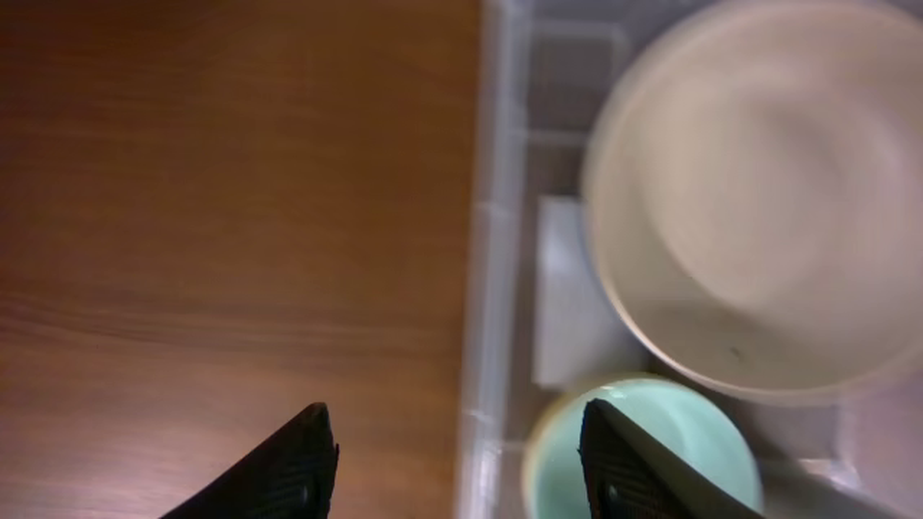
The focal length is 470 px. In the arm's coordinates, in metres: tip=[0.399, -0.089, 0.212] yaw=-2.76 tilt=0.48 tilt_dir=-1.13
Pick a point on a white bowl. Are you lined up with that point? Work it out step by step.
White bowl: at (754, 172)
Where the gripper would land: (470, 316)
Offset right in the picture ≈ 0.171 m
Offset up in the picture ≈ 0.093 m
Picture right, in the arm's axes = (cos(yaw), sin(yaw)) = (cos(-2.76), sin(-2.76)) = (-0.928, -0.372)
Picture up, in the arm's axes = (-sin(yaw), cos(yaw)) = (0.372, -0.928)
Move = offset right × picture right + offset up × picture up = 0.171 × (-0.928, -0.372) + 0.093 × (0.372, -0.928) = (-0.124, -0.150) m
Goal = tip + move = (0.399, -0.089) + (-0.124, -0.150) = (0.275, -0.239) m
Distance to move = √((-0.124)² + (-0.150)²) = 0.195 m
Lined up (within 0.02 m)? 0.195 ≥ 0.02, so no
